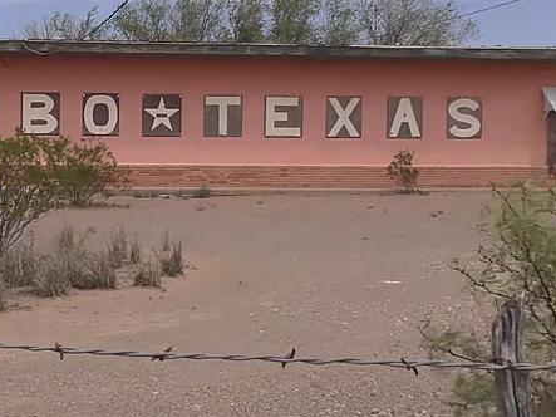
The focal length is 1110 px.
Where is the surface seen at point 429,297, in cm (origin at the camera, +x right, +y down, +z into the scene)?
(159, 93, 1193)

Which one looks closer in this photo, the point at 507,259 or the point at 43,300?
the point at 507,259

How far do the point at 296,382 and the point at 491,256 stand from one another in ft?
8.22

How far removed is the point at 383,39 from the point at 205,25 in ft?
24.6

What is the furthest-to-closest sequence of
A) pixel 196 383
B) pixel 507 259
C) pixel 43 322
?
1. pixel 43 322
2. pixel 196 383
3. pixel 507 259

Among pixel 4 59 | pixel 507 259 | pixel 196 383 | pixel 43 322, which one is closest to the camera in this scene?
pixel 507 259

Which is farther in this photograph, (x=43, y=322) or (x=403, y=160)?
(x=403, y=160)

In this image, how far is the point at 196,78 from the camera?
26250 mm

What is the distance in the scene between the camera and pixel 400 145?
26987mm

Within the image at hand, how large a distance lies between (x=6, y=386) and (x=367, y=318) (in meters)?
4.02

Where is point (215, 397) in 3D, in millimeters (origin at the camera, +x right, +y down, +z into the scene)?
(-423, 1263, 7515)

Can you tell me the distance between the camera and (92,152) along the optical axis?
2282 centimetres

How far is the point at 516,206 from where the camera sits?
5810mm

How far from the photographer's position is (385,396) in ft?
25.1

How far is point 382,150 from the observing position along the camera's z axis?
88.5 feet

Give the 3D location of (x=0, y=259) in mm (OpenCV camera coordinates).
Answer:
(-3018, 557, 11995)

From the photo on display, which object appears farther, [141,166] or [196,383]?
[141,166]

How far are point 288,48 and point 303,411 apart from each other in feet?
63.2

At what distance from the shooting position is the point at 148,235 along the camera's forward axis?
17707mm

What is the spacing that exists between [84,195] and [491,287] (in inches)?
617

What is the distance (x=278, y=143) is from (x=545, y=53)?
22.0 feet

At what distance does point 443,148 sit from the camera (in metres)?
27.2

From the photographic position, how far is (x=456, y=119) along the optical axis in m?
27.2
